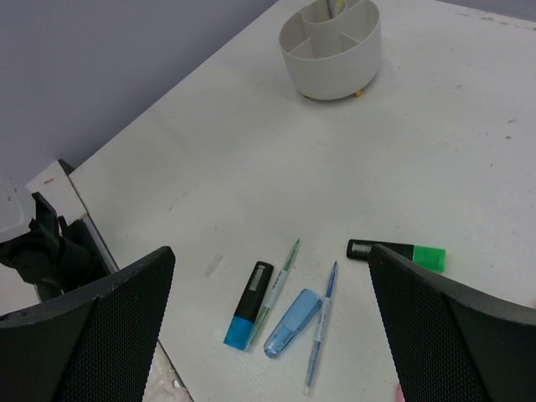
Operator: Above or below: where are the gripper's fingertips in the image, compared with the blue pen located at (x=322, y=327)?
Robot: Above
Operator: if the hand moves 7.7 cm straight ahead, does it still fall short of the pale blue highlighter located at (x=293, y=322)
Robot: No
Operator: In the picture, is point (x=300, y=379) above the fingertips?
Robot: No
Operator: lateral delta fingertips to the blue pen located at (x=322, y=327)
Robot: 5.4 cm to the right
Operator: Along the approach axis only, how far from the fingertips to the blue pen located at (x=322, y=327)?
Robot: 4.6 cm
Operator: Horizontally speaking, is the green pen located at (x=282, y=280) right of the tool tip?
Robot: Yes
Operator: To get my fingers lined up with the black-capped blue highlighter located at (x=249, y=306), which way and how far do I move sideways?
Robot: 2.9 cm to the left
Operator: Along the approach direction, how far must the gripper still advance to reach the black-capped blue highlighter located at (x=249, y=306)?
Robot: 7.5 cm
